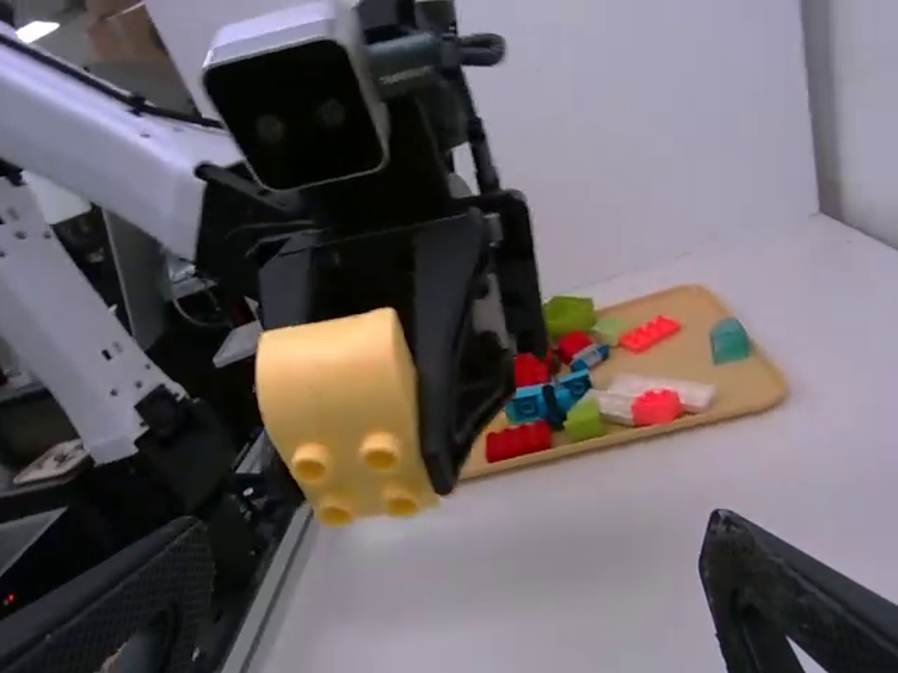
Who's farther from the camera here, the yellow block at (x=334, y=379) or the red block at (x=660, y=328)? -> the red block
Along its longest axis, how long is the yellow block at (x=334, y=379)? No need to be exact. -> 5 centimeters
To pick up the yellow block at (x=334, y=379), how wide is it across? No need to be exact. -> 3 centimeters
